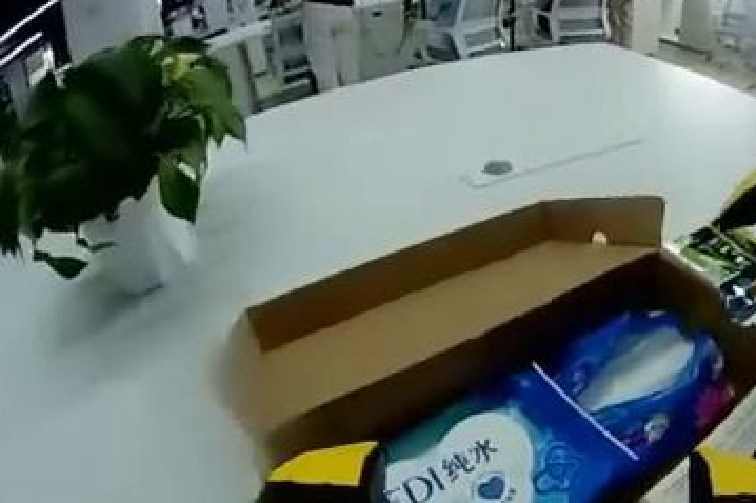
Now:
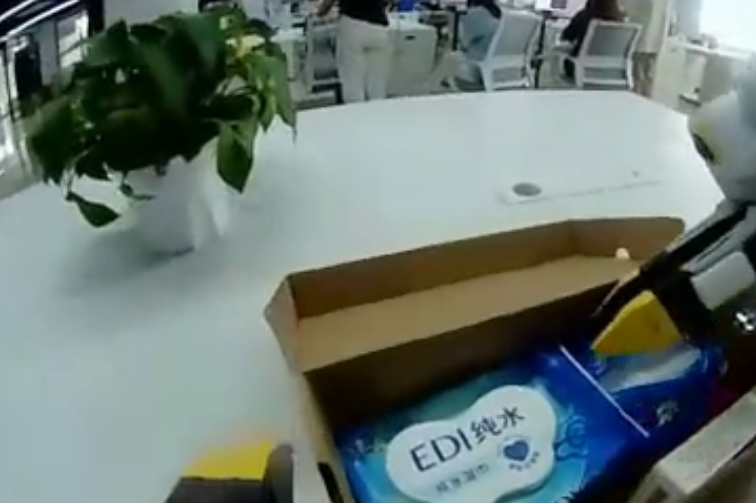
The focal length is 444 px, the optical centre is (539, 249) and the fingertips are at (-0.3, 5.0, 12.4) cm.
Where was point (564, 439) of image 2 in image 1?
[543, 469]
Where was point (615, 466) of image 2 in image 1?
[601, 498]
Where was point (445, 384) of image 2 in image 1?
[414, 416]
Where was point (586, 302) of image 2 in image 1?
[560, 305]
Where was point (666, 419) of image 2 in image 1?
[655, 438]
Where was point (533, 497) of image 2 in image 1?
out of view
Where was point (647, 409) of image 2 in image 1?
[634, 427]
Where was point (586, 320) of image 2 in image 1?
[559, 329]
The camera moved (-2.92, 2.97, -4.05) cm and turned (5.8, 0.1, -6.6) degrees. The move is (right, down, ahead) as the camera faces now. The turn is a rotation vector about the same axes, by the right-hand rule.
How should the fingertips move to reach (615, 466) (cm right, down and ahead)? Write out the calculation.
Same point in image 1: (601, 498)
Lens distortion: too large to triangulate
Estimated depth ≈ 24.5 cm
Right of the camera ≈ 4.6 cm
Down from the camera ≈ 13.2 cm
From the fingertips = (right, down, depth) − fingertips = (4.6, 13.2, 24.5) − (-0.3, 5.0, 12.4) = (4.9, 8.2, 12.1) cm
Would the fingertips close on that exact spot? no
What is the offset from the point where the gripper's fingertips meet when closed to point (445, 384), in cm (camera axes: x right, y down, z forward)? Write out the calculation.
Same point in image 1: (414, 416)
Lens distortion: too large to triangulate
Estimated depth ≈ 27.7 cm
Right of the camera ≈ -6.2 cm
Down from the camera ≈ 8.8 cm
From the fingertips = (right, down, depth) − fingertips = (-6.2, 8.8, 27.7) − (-0.3, 5.0, 12.4) = (-5.9, 3.8, 15.3) cm
Would the fingertips close on that exact spot? no
